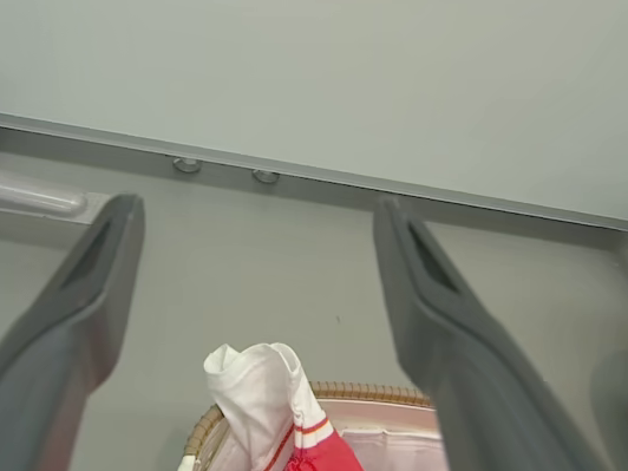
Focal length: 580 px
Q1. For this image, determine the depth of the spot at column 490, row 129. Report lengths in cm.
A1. 71.1 centimeters

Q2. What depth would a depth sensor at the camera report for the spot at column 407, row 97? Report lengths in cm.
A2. 66.5 centimeters

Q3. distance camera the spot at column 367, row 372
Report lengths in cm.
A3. 64.9 centimeters

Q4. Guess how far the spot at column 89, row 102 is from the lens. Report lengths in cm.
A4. 62.5 centimeters

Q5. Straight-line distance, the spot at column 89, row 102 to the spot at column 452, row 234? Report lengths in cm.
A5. 52.0 centimeters

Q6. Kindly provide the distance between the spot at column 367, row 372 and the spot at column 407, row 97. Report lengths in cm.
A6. 31.0 centimeters

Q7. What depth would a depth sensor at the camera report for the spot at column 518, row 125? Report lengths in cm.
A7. 71.3 centimeters

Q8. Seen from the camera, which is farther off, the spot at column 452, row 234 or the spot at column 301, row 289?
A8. the spot at column 452, row 234

